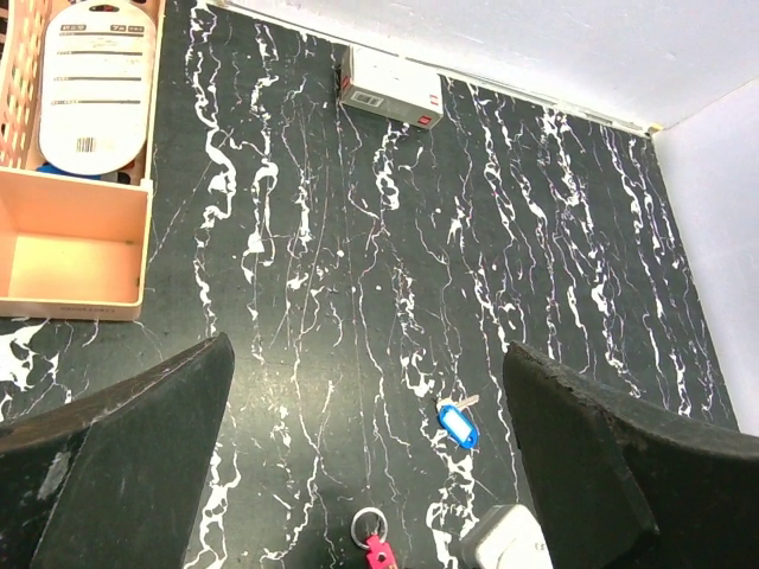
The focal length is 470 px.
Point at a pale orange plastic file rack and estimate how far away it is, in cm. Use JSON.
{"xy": [75, 234], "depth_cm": 33.1}
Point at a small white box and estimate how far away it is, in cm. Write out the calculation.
Pixel: (388, 85)
Edges: (341, 71), (441, 102)
Apparent span = sqrt((441 - 341)**2 + (102 - 71)**2) = 105 px
Physical span ~ 11.6 cm
Distance = focal length * physical span / apparent span = 470 * 11.6 / 105 = 51.9 cm
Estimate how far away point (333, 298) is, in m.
0.421
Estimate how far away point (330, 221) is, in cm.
44.5
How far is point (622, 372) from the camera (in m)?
0.572
